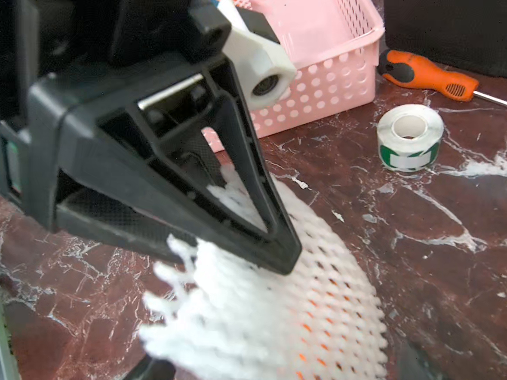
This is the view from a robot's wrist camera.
fingertips—the tape roll at (409, 128) distance? Round it. Answer in a sentence. The fingertips are 23 centimeters from the tape roll at (409, 128).
How far the fingers are from the orange-handled screwdriver at (406, 69)? Round it. Tell me briefly. Roughly 29 centimeters.
